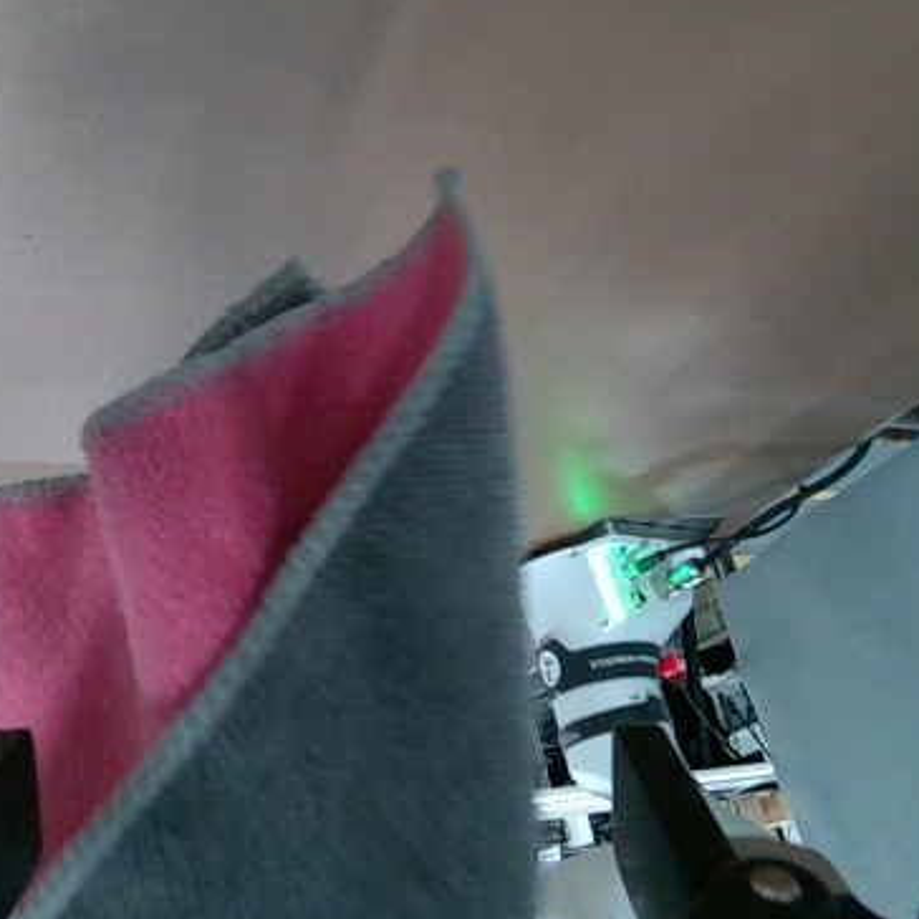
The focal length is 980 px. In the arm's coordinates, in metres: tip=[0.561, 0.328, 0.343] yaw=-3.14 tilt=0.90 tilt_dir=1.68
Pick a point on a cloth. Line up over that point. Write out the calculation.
Cloth: at (261, 703)
Where the gripper would land: (315, 625)
Offset right in the image ≈ -0.010 m
Offset up in the image ≈ 0.000 m
Image right, in the arm's axes = (cos(yaw), sin(yaw)) = (cos(-3.14), sin(-3.14)) = (-1.000, -0.002)
Image up, in the arm's axes = (-sin(yaw), cos(yaw)) = (0.002, -1.000)
Move = offset right · image right + offset up · image up = -0.010 · (-1.000, -0.002) + 0.000 · (0.002, -1.000) = (0.010, 0.000) m
Goal = tip + move = (0.561, 0.328) + (0.010, 0.000) = (0.571, 0.328) m
Length of the move = √(0.010² + 0.000²) = 0.010 m
Lined up before the move (within 0.02 m)? 0.010 < 0.02, so yes
